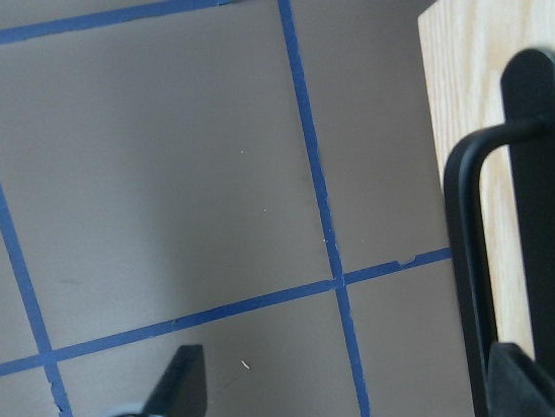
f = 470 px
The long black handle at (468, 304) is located 1.9 inches from the end effector's fingertips.
